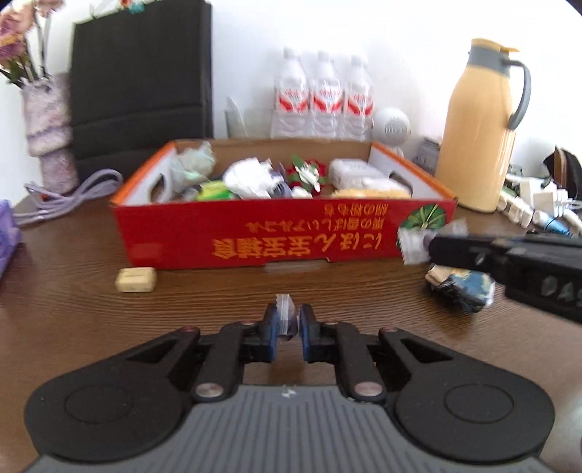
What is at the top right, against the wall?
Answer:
It is a tan jug with a dark grey handle.
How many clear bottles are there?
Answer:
Three bottles.
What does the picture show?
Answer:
A black gripper holds a small whitish item over a dark wooden table, with a red box of assorted items, bottles and a tan jug behind it.
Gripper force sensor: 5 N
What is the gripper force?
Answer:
5 N
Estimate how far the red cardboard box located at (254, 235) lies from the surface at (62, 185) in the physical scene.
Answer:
About 45.5 cm.
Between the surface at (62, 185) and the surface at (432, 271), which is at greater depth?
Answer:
The surface at (62, 185), I'd say.
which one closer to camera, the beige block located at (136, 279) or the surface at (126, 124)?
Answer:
The beige block located at (136, 279) is nearer.
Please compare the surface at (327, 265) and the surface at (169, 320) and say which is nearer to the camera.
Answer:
The surface at (169, 320) sits closer.
